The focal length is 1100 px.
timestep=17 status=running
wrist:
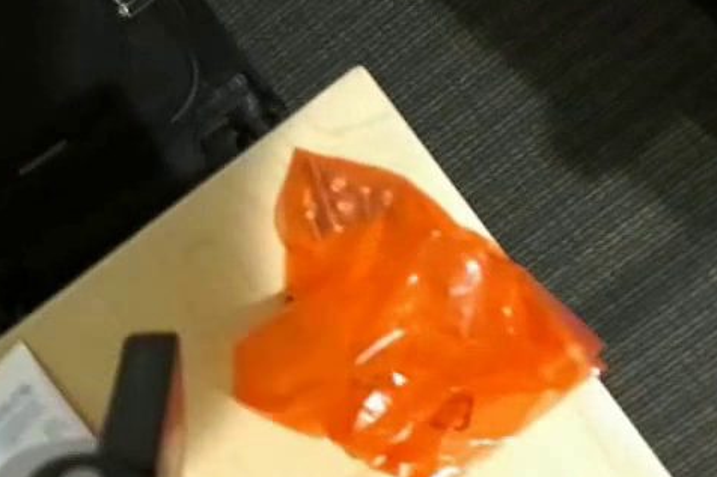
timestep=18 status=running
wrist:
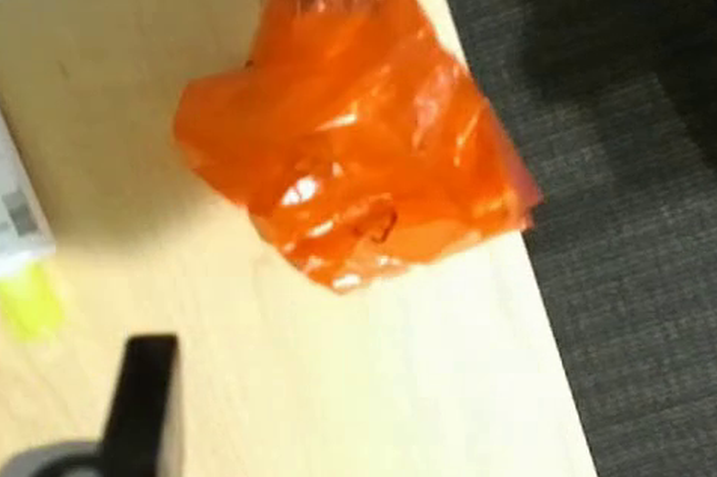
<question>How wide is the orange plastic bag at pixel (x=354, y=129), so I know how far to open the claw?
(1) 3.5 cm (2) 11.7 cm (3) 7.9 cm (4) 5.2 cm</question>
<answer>(2)</answer>
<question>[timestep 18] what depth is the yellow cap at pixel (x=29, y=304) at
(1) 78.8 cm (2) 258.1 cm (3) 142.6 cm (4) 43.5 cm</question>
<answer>(4)</answer>
